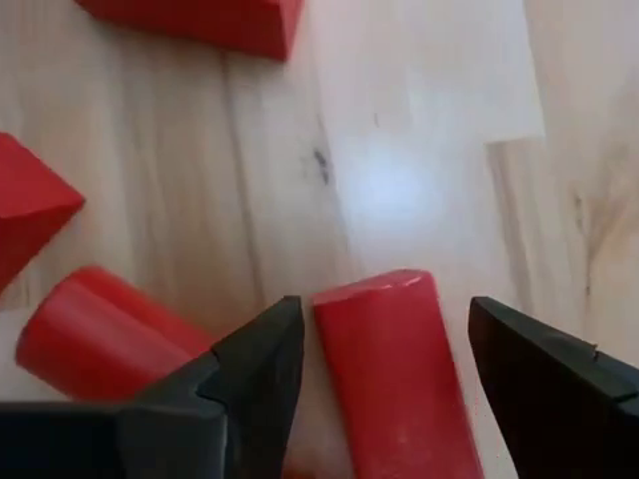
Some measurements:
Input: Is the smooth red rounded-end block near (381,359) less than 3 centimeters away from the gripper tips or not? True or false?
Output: True
